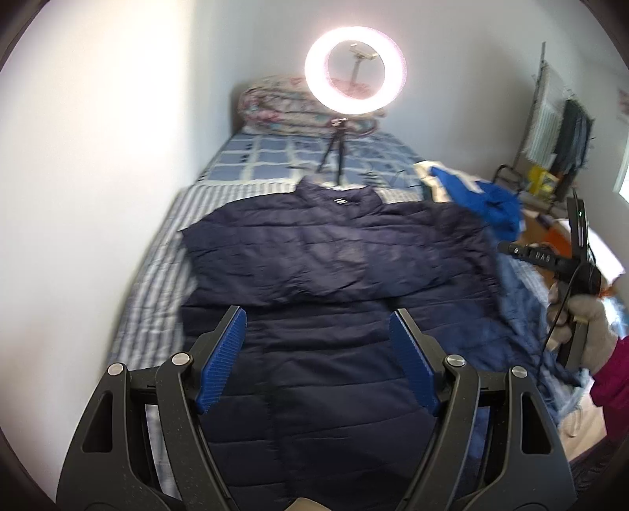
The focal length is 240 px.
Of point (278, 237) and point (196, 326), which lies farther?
point (278, 237)

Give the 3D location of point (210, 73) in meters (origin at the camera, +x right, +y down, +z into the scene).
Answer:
(-0.353, -0.602, 0.606)

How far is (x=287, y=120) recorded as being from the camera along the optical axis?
1065 mm

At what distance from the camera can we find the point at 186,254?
0.391 meters

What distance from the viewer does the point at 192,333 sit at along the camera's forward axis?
0.269 meters

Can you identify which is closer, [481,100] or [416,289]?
[416,289]

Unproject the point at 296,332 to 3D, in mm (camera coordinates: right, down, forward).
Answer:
(-22, 103, 290)

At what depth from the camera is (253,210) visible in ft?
1.630

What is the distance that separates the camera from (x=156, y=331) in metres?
0.272

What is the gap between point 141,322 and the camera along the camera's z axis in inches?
10.78

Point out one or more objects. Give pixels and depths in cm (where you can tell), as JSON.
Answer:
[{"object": "large navy quilted jacket", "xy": [333, 275], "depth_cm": 36.4}, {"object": "white wall", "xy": [98, 197]}, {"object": "tripod", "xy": [354, 71]}]

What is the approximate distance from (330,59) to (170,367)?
727 mm

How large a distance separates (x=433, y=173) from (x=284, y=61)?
118.1cm

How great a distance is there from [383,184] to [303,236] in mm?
451

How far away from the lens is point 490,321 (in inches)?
12.80

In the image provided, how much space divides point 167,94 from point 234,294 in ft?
1.563

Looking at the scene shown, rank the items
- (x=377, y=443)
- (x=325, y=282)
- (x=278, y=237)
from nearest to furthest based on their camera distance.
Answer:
(x=377, y=443) < (x=325, y=282) < (x=278, y=237)

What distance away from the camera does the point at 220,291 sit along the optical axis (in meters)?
0.311
